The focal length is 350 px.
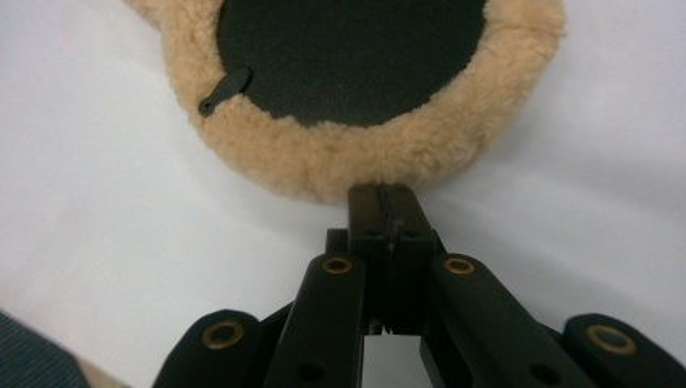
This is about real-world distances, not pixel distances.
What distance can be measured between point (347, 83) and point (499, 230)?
0.235ft

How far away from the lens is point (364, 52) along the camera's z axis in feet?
0.409

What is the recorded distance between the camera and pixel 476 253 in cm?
11.7

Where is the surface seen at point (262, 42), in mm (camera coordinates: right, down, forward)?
(-31, -58, 136)

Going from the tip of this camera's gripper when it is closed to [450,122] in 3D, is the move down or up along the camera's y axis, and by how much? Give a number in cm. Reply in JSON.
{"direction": "up", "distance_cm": 2.8}

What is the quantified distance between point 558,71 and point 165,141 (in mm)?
154

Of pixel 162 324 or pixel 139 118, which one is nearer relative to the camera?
pixel 162 324

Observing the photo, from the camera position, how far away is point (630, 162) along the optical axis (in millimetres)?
116

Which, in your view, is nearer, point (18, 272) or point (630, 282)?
point (630, 282)

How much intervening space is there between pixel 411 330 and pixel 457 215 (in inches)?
2.04

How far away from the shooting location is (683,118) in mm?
118

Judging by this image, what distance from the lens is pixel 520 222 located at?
11.6 centimetres

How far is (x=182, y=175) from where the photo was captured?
13.8 cm

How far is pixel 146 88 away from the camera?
0.152 metres

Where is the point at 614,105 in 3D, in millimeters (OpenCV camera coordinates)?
(95, -31, 122)

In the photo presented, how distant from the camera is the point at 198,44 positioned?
0.453ft

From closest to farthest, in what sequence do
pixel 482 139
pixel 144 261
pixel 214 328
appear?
pixel 214 328 → pixel 482 139 → pixel 144 261

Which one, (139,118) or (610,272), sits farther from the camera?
(139,118)

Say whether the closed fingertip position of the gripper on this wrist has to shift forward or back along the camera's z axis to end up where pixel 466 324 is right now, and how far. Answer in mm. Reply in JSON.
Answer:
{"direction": "back", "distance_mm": 56}

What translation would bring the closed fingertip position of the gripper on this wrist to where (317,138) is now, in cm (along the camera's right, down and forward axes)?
(-1.7, -2.5, 0.3)

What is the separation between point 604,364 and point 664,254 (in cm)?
8.4

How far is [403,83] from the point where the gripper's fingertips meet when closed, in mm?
46

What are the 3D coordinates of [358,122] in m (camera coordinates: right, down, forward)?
(0.005, -0.024, 0.117)

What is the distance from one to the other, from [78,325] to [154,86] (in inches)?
3.90

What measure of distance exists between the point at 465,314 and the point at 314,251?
73 millimetres

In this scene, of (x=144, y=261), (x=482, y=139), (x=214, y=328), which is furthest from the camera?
(x=144, y=261)

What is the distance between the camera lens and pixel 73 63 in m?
0.162
